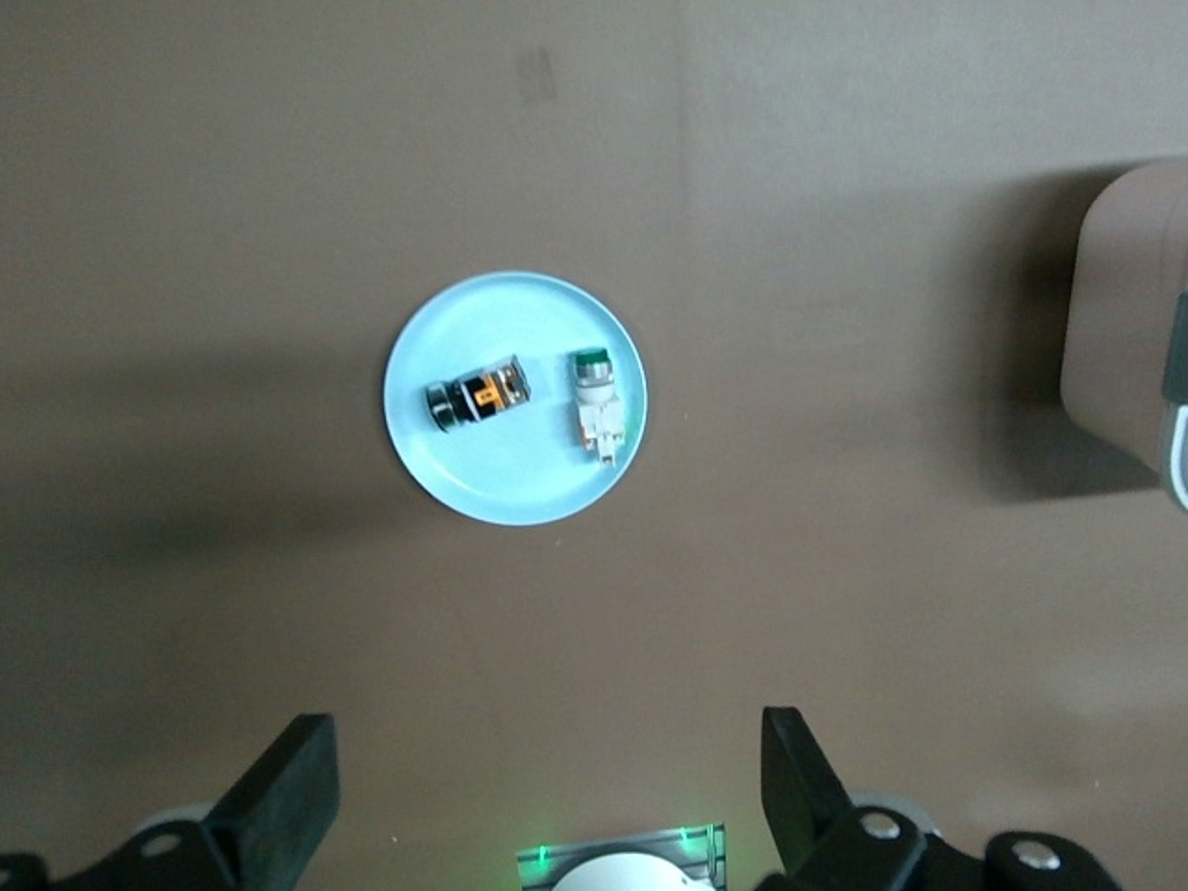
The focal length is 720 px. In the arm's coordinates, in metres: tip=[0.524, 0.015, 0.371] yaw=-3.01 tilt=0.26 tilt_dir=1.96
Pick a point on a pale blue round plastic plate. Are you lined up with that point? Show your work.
Pale blue round plastic plate: at (516, 468)
Where the gripper would land: (549, 366)
Offset right in the image ≈ -0.028 m
Offset up in the image ≈ -0.077 m
Image right, in the arm's axes = (cos(yaw), sin(yaw)) = (cos(-3.01), sin(-3.01)) = (-0.991, -0.131)
Image up, in the arm's axes = (-sin(yaw), cos(yaw)) = (0.131, -0.991)
Move = offset right · image right + offset up · image up = -0.028 · (-0.991, -0.131) + (-0.077) · (0.131, -0.991) = (0.018, 0.080) m
Target = tip + move = (0.524, 0.015) + (0.018, 0.080) = (0.542, 0.095) m
Length of the move = √(0.018² + 0.080²) = 0.082 m
Lined up (within 0.02 m)? 0.082 ≥ 0.02, so no
